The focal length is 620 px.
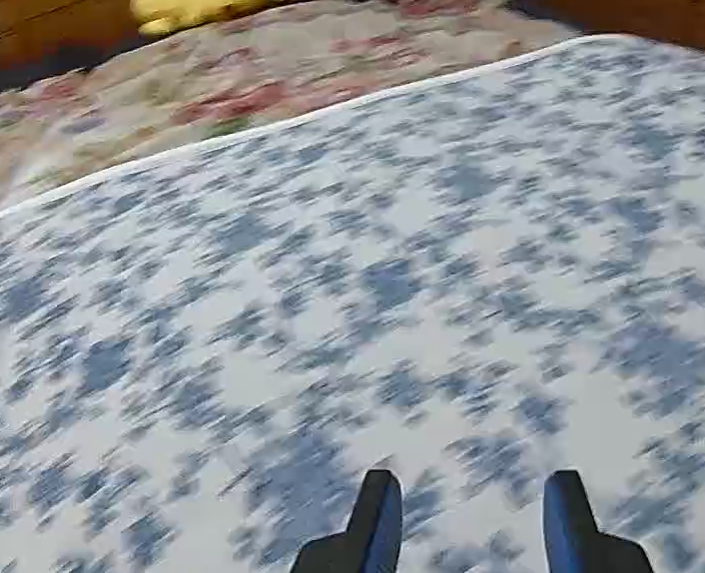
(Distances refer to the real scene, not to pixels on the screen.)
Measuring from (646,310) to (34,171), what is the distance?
90.9 centimetres

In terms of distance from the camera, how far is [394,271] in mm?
468

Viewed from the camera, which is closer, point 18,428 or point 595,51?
point 18,428

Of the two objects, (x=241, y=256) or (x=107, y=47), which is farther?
(x=107, y=47)

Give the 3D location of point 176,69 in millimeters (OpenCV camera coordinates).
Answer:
(-414, -491, 1307)

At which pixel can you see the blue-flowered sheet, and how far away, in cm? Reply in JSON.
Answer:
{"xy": [389, 271], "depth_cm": 46.9}

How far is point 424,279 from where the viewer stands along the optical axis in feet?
1.488

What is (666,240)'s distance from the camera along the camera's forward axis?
44.8 cm

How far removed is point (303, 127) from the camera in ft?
2.587

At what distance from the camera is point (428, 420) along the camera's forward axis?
33.0 centimetres

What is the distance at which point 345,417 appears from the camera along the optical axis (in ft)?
1.119

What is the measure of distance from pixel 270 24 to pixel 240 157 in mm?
847

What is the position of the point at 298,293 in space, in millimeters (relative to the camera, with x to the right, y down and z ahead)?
(-41, 5, 461)

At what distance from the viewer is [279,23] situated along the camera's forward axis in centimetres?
143.3

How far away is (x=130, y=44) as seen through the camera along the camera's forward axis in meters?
1.509

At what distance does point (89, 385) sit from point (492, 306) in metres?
0.287

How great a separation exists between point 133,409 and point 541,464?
252 millimetres

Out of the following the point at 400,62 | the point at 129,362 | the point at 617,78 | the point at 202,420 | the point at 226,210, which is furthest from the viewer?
the point at 400,62
